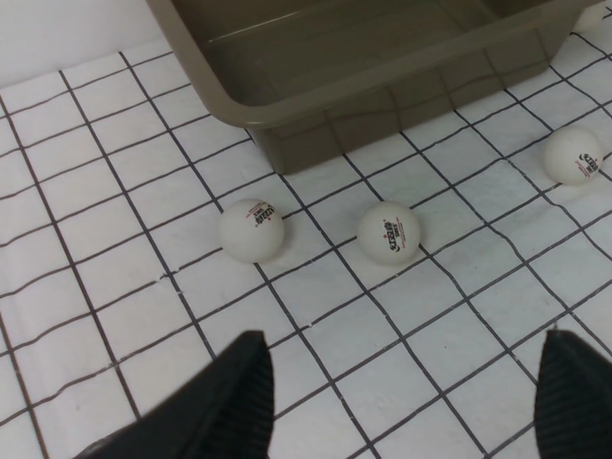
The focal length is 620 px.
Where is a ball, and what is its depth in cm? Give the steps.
Pixel: (249, 223)
Edges: (218, 231), (283, 231)
Apparent size = 283 - 218 = 65 px
Real size: about 3.9 cm
Depth = focal length * real size / apparent size = 620 * 3.9 / 65 = 37.2 cm
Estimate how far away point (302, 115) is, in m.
0.357
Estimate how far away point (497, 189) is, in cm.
43.8
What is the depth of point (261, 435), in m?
0.107
